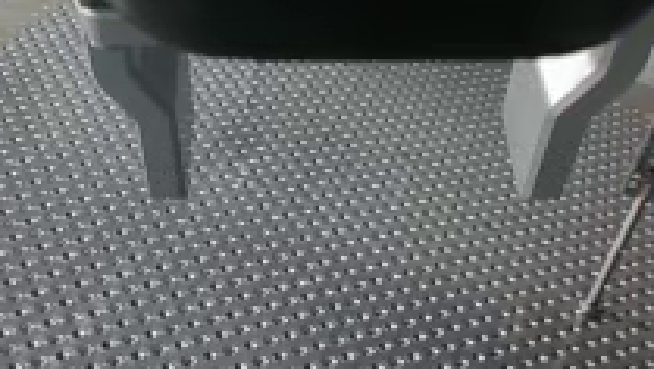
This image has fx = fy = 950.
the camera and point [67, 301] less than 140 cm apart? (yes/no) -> Yes
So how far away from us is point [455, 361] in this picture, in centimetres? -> Approximately 63.3 cm
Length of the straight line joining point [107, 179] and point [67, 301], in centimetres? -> Approximately 13.3 cm
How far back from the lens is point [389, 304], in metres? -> Approximately 0.664 m
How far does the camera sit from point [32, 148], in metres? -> Approximately 0.723 m
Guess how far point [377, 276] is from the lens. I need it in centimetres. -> Approximately 68.5 cm
